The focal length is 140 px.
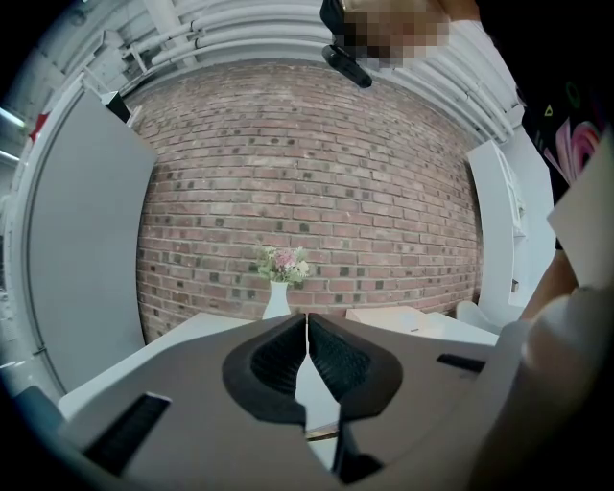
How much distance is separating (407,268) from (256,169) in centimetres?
88.3

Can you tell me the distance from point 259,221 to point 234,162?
0.32 metres

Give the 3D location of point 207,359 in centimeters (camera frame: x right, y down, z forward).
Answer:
(-4.0, 4.6, 4.2)

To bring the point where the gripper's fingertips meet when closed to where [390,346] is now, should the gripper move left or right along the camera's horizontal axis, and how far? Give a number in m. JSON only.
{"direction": "right", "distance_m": 0.028}

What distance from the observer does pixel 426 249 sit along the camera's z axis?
685 millimetres

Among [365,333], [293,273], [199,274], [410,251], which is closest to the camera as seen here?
[365,333]

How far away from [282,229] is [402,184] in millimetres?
690

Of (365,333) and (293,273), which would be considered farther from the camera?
(293,273)

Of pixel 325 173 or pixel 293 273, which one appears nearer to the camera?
pixel 293 273

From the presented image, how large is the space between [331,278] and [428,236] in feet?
2.05

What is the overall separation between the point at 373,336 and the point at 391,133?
110.7 centimetres

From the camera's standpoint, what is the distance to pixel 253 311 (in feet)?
1.87

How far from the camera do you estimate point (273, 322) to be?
85 mm

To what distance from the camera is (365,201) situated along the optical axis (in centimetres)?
65.2

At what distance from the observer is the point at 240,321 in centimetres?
53.5

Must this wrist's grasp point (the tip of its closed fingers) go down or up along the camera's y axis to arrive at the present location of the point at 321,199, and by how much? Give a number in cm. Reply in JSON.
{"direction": "up", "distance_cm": 24.8}

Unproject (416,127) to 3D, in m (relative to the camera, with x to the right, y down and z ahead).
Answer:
(0.821, -0.877, 0.756)

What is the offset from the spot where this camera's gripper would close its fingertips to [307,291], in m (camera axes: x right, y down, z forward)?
(-0.007, 0.147, 0.488)

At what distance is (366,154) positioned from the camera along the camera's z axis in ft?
2.21

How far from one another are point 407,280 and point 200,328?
94.8cm

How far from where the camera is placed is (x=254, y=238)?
0.58 m

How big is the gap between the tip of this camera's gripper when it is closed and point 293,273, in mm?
336

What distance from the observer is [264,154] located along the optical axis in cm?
61.0

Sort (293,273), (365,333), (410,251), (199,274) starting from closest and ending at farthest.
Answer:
1. (365,333)
2. (293,273)
3. (199,274)
4. (410,251)

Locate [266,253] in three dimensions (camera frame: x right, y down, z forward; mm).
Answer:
(-135, 32, 469)

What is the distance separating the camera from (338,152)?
0.65 meters

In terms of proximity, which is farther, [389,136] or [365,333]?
[389,136]
